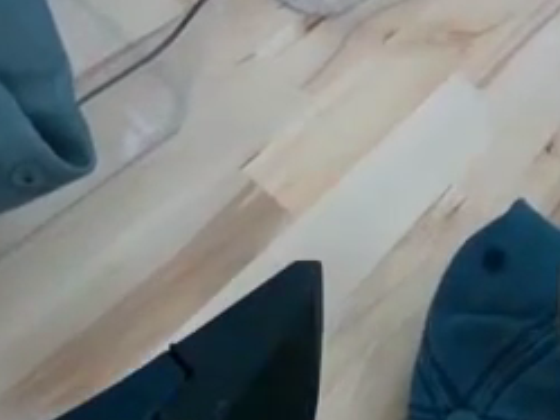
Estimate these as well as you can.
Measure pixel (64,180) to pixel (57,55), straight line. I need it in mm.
about 36 millimetres
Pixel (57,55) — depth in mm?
about 214 millimetres
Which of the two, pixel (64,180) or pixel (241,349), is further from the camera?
pixel (64,180)
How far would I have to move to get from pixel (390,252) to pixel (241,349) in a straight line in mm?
about 288 millimetres
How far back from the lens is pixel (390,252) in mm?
about 359 millimetres
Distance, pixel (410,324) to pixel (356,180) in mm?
about 81 millimetres
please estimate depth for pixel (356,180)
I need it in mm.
about 378 millimetres
